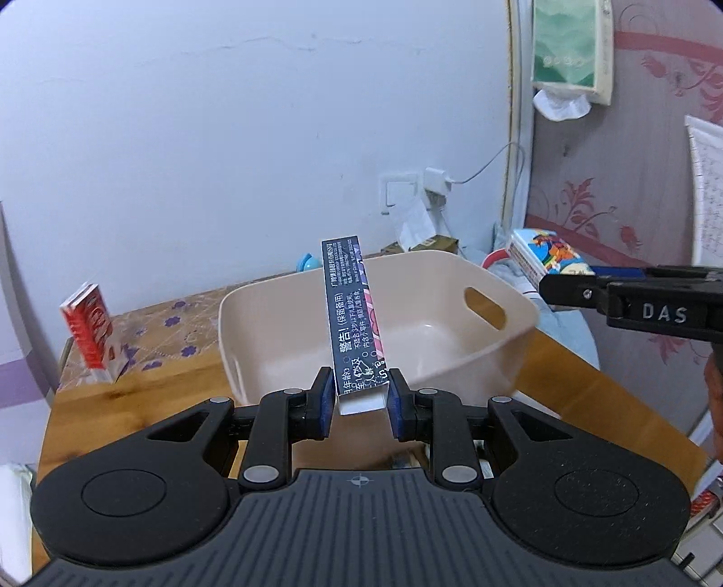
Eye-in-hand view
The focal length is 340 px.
closer one (the spot at pixel (375,423), the spot at pixel (269,429)): The spot at pixel (269,429)
lens-to-spot at pixel (454,218) distance: 815 millimeters
deeper of the spot at pixel (125,182) and the spot at pixel (596,330): The spot at pixel (596,330)
